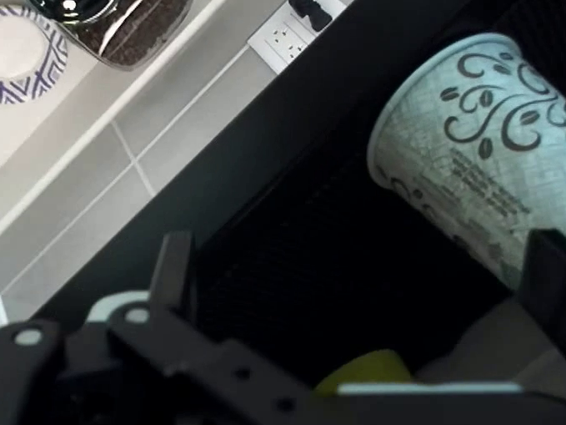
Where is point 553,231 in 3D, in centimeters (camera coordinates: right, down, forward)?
(6.6, 0.4, 15.5)

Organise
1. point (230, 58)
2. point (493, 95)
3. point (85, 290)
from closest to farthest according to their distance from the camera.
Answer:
point (493, 95) < point (85, 290) < point (230, 58)

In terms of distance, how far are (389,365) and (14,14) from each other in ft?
2.152

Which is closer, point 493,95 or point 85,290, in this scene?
point 493,95

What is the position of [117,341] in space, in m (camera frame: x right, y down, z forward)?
(-0.030, 0.023, 0.109)

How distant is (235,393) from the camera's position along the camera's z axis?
8.8 centimetres

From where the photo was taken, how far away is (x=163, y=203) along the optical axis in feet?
0.985

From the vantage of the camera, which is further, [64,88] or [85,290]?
[64,88]

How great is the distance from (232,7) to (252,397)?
0.797m

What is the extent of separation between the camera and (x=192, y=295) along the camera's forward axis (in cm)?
14.5

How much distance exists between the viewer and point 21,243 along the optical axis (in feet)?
2.857

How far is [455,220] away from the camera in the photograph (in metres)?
0.245

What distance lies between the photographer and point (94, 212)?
0.818 metres

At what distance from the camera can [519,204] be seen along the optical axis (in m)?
0.224

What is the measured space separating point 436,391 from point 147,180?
72.5 centimetres

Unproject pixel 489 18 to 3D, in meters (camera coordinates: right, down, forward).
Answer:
(0.088, -0.083, 0.264)

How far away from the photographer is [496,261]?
23.7 centimetres

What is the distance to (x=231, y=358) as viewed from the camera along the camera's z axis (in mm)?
95

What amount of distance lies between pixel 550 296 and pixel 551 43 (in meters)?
0.186

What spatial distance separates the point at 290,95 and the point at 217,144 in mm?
43

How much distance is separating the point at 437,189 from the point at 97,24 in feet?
1.822

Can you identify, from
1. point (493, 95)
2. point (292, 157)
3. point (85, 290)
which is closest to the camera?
point (493, 95)
